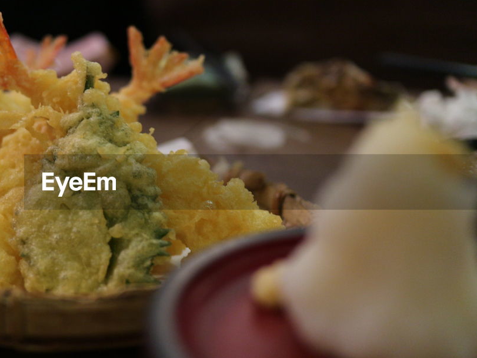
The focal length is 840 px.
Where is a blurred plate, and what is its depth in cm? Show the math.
Pixel: (309, 113)
Edges: (250, 105), (386, 115)
Apparent span = sqrt((386 - 250)^2 + (115 - 105)^2) = 136 px
True span: about 12.8 cm
Distance = focal length * true span / apparent span = 840 * 12.8 / 136 = 79.1 cm
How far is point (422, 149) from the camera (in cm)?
24.5
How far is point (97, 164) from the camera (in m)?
0.356
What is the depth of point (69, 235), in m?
0.349
